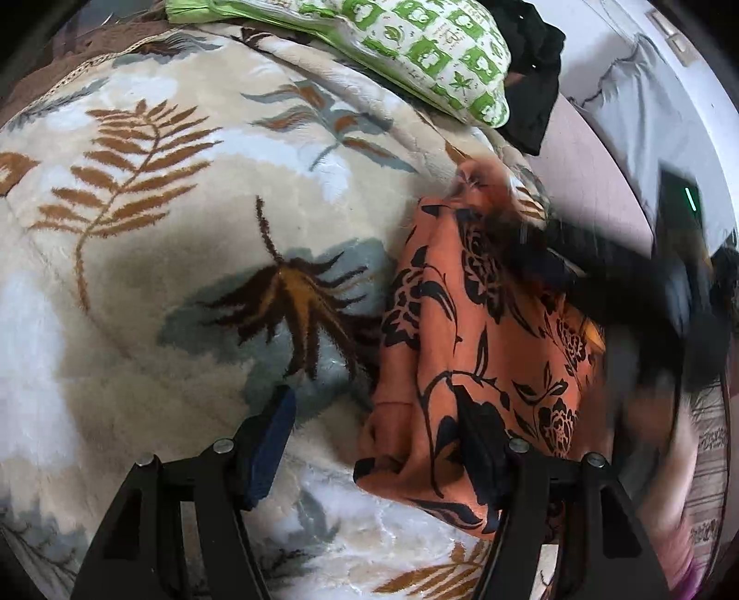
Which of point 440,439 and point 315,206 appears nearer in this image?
point 440,439

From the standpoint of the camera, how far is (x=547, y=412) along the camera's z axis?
6.28 inches

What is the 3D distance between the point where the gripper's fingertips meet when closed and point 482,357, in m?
0.062

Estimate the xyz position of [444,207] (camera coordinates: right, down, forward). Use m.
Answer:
(0.047, -0.069, 0.163)

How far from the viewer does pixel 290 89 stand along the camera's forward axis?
0.616ft

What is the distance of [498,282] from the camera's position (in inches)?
6.45

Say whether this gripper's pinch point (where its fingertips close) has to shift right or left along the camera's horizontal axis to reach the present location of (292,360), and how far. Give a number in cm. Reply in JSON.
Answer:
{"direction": "left", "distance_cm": 3.3}

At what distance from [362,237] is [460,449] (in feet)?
0.414

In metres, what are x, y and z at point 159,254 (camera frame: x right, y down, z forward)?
(-0.096, -0.029, 0.102)

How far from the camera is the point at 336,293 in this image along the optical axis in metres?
0.142

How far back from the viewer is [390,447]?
104 mm

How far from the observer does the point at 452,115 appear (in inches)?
11.24

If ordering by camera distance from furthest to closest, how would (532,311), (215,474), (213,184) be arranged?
(532,311) → (213,184) → (215,474)

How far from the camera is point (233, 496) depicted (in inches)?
2.31

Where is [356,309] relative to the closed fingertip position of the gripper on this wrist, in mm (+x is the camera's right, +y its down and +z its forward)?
(-6, -39, 14)

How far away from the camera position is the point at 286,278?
0.131 metres

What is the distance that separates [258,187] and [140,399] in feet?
0.409

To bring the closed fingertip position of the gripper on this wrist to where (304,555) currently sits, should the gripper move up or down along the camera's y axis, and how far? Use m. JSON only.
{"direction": "down", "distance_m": 0.069}

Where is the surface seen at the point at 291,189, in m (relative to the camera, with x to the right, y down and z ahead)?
(-0.045, -0.075, 0.151)

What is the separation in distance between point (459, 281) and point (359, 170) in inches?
4.58

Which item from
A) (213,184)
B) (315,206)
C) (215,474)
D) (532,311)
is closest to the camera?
(215,474)

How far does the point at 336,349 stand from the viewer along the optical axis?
132 mm

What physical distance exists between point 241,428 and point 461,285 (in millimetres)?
121

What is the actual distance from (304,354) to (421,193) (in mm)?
171

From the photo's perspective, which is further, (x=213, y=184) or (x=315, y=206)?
(x=315, y=206)

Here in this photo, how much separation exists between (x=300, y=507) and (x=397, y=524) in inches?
2.04

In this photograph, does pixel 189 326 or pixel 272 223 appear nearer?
pixel 189 326
